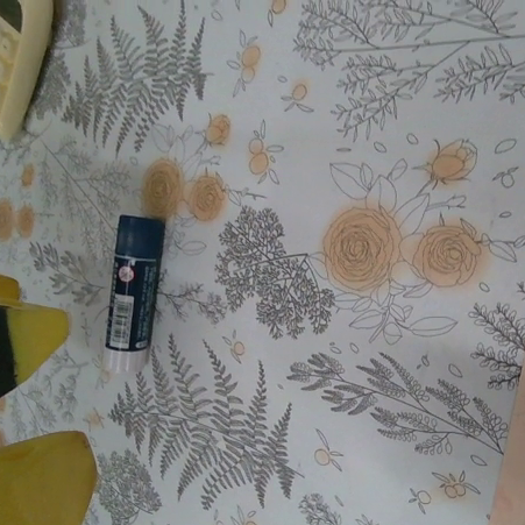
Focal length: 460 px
Which vertical edge of the picture, right or left, is furthest from the glue stick at pixel x=139, y=249?
[A] left
[B] right
B
From this camera angle, which side of the glue stick at pixel x=139, y=249 should you search to find the calculator at pixel x=1, y=35: right or left?
[A] left
[B] right
A
